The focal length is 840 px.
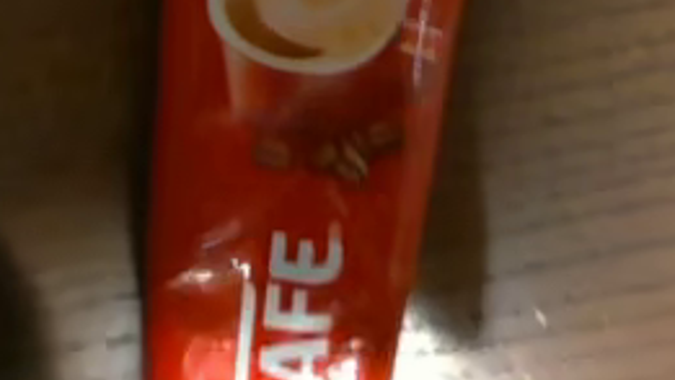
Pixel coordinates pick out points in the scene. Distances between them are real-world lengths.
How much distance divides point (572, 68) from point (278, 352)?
0.046 meters

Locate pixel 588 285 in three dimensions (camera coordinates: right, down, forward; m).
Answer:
(0.031, 0.012, 0.109)

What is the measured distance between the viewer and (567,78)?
9.7 centimetres

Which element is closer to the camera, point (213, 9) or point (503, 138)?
point (213, 9)

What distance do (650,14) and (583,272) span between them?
0.107ft

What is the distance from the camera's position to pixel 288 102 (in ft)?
0.266

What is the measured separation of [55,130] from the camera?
89 mm

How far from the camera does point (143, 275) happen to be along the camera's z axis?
9.8 cm

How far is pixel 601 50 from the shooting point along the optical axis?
0.096 meters

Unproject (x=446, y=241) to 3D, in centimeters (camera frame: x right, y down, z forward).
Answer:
(1.3, 0.6, 10.3)

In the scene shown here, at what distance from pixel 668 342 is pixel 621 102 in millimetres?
36

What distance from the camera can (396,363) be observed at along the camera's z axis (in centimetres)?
10.9

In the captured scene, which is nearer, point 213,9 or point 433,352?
point 213,9

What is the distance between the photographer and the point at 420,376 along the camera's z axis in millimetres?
110

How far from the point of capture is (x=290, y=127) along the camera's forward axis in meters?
0.083

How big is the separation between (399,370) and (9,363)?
0.048 m

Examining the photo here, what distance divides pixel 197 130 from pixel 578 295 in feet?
0.181

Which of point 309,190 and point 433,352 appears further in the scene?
point 433,352

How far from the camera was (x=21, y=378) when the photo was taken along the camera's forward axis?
3.95 inches

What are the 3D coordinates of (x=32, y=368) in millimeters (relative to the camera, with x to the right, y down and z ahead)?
(-37, 22, 100)
